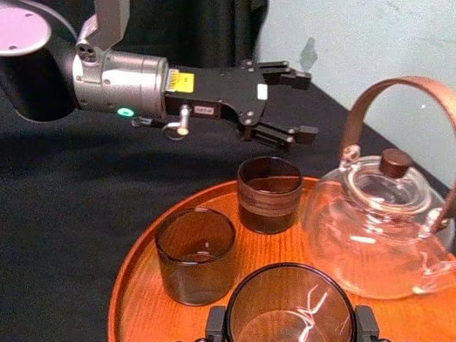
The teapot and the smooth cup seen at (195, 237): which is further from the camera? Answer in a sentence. When the teapot and the smooth cup seen at (195, 237) are compared by camera distance, the farther is the smooth cup.
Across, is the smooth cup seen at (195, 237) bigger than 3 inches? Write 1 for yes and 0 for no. 0
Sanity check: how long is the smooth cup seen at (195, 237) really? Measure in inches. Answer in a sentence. The physical length of the smooth cup seen at (195, 237) comes to roughly 3.3 inches.
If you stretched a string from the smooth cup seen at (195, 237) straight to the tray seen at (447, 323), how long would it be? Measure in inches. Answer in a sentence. The actual distance between the smooth cup seen at (195, 237) and the tray seen at (447, 323) is close to 9.7 inches.
